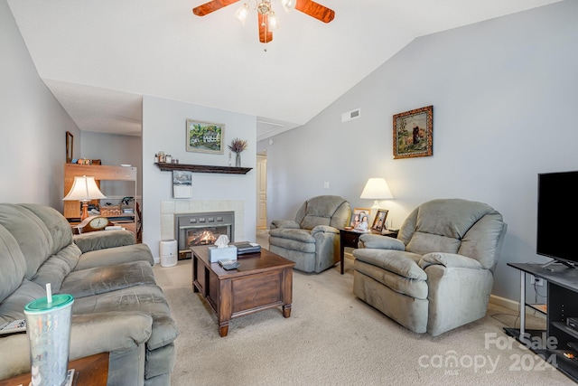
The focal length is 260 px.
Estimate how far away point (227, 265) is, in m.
2.148
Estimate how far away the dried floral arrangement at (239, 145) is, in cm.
454.7
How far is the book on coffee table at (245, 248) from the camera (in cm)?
264.3
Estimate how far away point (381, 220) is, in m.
3.443
